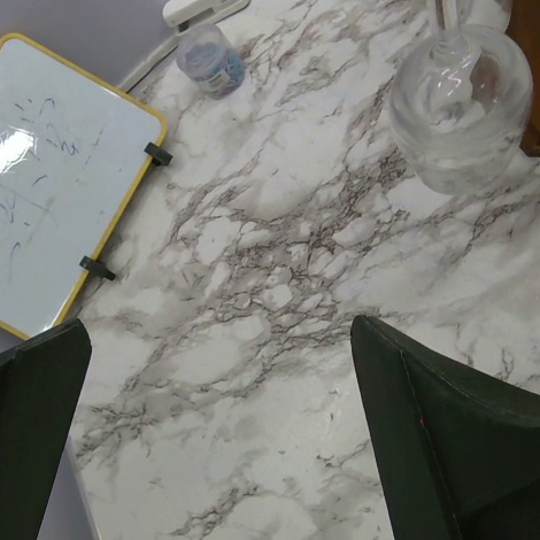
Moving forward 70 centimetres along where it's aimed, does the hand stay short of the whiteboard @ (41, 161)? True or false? False.
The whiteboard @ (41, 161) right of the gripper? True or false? False.
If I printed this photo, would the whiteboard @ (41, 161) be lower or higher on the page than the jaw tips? Higher.
